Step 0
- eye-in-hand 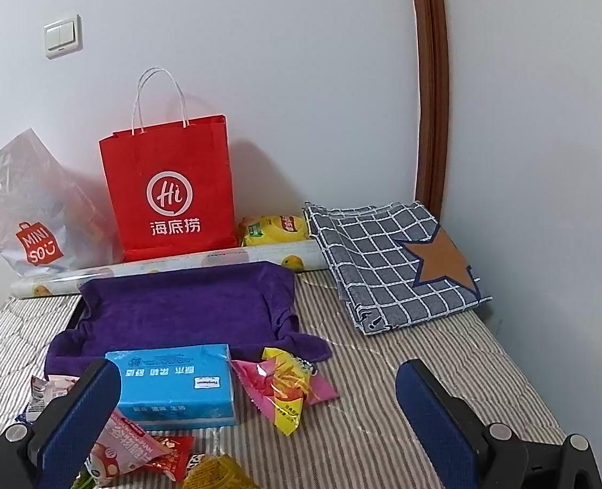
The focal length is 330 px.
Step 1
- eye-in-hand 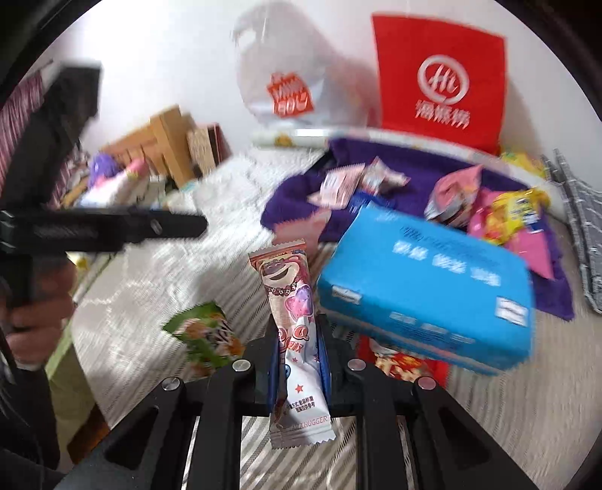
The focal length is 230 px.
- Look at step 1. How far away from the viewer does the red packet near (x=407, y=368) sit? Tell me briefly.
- Relative to the camera, the red packet near (x=407, y=368) sits at a depth of 12 cm.
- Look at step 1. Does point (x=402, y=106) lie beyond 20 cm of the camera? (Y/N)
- Y
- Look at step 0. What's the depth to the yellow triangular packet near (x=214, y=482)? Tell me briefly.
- The yellow triangular packet near (x=214, y=482) lies at roughly 22 cm from the camera.
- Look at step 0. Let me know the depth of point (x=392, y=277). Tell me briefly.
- The range from the camera to point (x=392, y=277) is 53 cm.
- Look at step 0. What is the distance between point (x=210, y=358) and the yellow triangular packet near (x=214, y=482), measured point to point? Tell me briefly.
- Point (x=210, y=358) and the yellow triangular packet near (x=214, y=482) sit about 14 cm from each other.
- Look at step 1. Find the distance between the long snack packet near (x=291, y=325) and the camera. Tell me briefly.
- The distance between the lens and the long snack packet near (x=291, y=325) is 10 cm.
